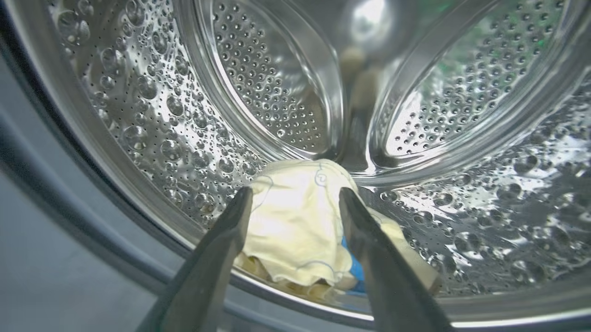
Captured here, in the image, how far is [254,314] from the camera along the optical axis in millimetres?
151

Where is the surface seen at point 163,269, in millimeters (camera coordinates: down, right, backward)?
(65, -77, -131)

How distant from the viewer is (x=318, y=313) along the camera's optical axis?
0.522 feet

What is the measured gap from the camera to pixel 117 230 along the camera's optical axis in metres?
0.119

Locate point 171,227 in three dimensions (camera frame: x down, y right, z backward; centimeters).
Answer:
(4.5, -8.2, -15.1)

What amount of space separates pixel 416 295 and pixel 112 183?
6.09 inches

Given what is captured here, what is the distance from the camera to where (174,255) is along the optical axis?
0.465ft

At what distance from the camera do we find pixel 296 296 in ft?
0.536

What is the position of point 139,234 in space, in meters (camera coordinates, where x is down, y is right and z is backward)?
(0.043, -0.091, -0.130)

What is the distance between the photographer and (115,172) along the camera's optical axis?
130 millimetres

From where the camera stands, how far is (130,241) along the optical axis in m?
0.123

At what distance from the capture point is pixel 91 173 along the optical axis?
11.5 centimetres

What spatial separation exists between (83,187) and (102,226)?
0.022m

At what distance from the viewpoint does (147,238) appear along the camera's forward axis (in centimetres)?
13.4

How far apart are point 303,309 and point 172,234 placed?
0.105 m
